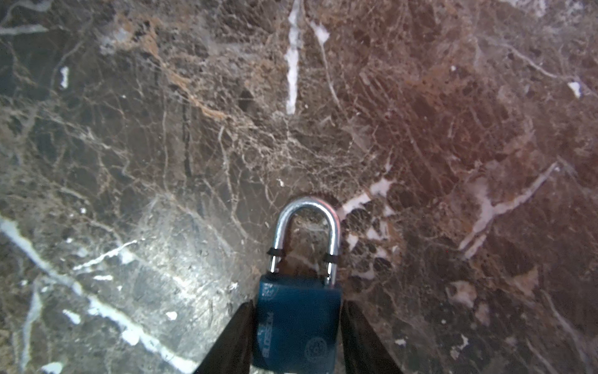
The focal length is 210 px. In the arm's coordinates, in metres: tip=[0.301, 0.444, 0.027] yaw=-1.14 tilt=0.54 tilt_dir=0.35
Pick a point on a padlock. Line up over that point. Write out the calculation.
Padlock: at (298, 326)
Spot straight below the gripper: (294, 313)
Gap right in the picture ≈ 0.002 m
Gap up in the picture ≈ -0.002 m
Picture right, in the arm's axes = (cos(yaw), sin(yaw)) = (cos(-1.14), sin(-1.14)) = (0.418, -0.909)
Picture up, in the arm's axes = (-sin(yaw), cos(yaw)) = (0.909, 0.418)
Move = gap right × picture right + gap up × picture up = 0.002 × (0.418, -0.909) + (-0.002) × (0.909, 0.418) = (-0.001, -0.003) m
Goal = tip + move = (0.301, 0.444) + (-0.001, -0.003) = (0.300, 0.441) m
Length of the move = √((-0.001)² + (-0.003)²) = 0.003 m
Lined up already (within 0.02 m)? 0.003 < 0.02, so yes
